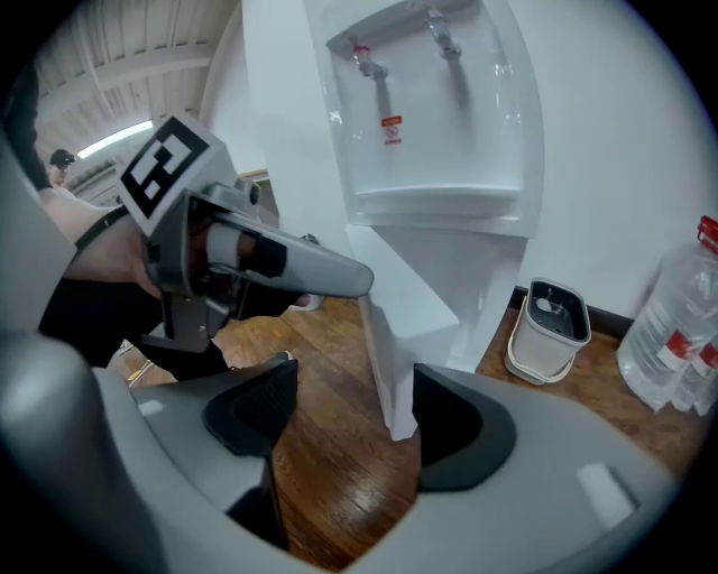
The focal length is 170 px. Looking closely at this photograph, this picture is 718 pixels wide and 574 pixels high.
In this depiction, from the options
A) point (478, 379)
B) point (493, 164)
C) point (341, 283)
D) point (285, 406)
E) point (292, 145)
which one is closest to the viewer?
point (478, 379)

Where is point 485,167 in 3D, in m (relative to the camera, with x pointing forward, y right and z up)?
(0.156, 0.157, 0.142)

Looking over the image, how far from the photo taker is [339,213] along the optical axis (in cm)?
56.5

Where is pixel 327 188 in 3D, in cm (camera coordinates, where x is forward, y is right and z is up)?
(54.3, -11.1, 32.6)

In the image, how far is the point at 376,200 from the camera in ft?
0.761

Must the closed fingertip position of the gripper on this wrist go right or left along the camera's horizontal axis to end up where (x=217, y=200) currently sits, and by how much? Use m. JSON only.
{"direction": "left", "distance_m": 0.070}

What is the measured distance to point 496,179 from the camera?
152 mm

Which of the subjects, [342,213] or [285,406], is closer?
[285,406]

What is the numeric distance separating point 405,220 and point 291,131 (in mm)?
644

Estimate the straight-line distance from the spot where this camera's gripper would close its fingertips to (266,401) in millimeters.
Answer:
59

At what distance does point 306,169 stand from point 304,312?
577 millimetres

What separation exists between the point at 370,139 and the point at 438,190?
6.08 inches

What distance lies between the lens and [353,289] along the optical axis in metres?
0.106

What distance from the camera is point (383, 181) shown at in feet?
0.834

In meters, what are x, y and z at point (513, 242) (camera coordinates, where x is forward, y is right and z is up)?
(0.186, 0.218, 0.055)

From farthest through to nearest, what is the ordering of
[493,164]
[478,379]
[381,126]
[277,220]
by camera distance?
[277,220] → [381,126] → [493,164] → [478,379]

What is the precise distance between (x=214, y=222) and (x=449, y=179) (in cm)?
26.1

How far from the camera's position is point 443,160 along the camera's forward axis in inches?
7.34

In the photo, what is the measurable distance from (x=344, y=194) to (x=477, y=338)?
1.272 feet

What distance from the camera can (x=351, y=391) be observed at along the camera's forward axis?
39.6 centimetres

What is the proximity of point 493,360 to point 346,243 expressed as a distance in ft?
1.990

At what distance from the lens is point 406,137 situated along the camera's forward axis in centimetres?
19.7

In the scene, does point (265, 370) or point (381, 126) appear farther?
point (381, 126)

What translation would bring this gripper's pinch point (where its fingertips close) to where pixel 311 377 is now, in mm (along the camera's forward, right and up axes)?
(343, -133, -230)

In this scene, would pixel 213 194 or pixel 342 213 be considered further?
pixel 342 213

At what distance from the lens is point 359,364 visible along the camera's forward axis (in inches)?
18.04

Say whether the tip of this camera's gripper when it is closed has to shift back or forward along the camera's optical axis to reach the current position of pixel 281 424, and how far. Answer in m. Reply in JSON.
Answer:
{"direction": "back", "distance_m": 0.042}
